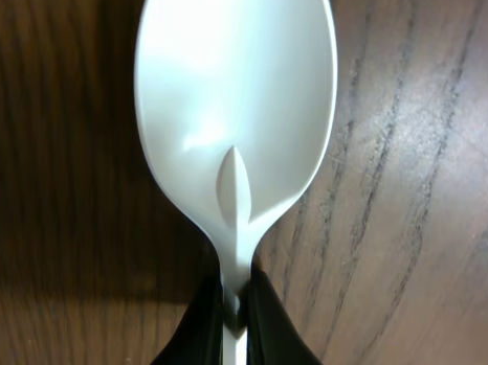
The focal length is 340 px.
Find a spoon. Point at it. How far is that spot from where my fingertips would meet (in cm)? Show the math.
Where the fingertips would meet: at (227, 299), depth ≈ 9.5 cm
Spoon: at (235, 72), depth ≈ 6.8 cm
Forward = object depth − fingertip depth = 6.8 − 9.5 = -2.7 cm
Right of the fingertips ≈ 0.2 cm
Down from the fingertips ≈ -5.5 cm
Total distance = √(forward² + right² + down²) = √((-2.7)² + 0.2² + (-5.5)²) = 6.1 cm
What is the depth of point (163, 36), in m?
0.064
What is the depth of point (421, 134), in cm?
7.7
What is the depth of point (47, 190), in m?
0.079
